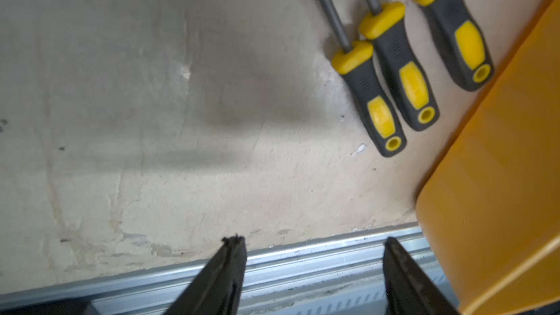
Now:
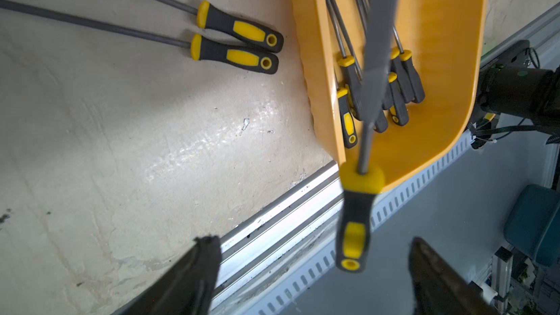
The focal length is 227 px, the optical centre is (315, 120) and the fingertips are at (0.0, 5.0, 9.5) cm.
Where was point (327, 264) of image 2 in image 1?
[327, 310]
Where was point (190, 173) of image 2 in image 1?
[262, 176]
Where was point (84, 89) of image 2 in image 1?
[197, 0]
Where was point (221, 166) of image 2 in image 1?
[299, 183]
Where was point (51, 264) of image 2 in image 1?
[39, 208]
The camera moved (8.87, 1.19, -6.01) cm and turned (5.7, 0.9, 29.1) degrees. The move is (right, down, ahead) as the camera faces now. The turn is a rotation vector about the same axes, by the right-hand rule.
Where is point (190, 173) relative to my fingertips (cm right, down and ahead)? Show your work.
Match in image 1: (262, 176)
Lens distortion: small
Corrected for the turn = (262, 176) rotated by (-5.7, -0.9, -29.1) degrees = (297, 221)
Parallax in x = 297 - 190 = 107 px
Pixels from centre = 297 - 315 = -18 px
Depth = (focal length × move right - pixels from centre × move ahead) / parallax = (227 × 8.87 - (-18) × (-6.01)) / 107 = (2013.49 - 108.18) / 107 = 1905.31 / 107 = 17.8 cm
Right of the camera ≈ -9.8 cm
Down from the camera ≈ 3.9 cm
Offset = (right, down, depth) - fingertips = (-9.8, 3.9, 17.8) - (0.0, 5.0, 9.5) = (-9.8, -1.1, 8.3) cm
If I closed now, would that point be between the fingertips? no
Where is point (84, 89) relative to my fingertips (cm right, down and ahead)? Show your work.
Match in image 1: (197, 0)
Lens distortion: small
Corrected for the turn = (197, 0) rotated by (-5.7, -0.9, -29.1) degrees = (159, 96)
Parallax in x = 159 - 84 = 75 px
Pixels from centre = 159 - 315 = -156 px
Depth = (focal length × move right - pixels from centre × move ahead) / parallax = (227 × 8.87 - (-156) × (-6.01)) / 75 = (2013.49 - 937.56) / 75 = 1075.93 / 75 = 14.3 cm
Right of the camera ≈ -14.6 cm
Down from the camera ≈ -1.8 cm
Offset = (right, down, depth) - fingertips = (-14.6, -1.8, 14.3) - (0.0, 5.0, 9.5) = (-14.6, -6.8, 4.8) cm
If I closed now, would that point be between the fingertips? no
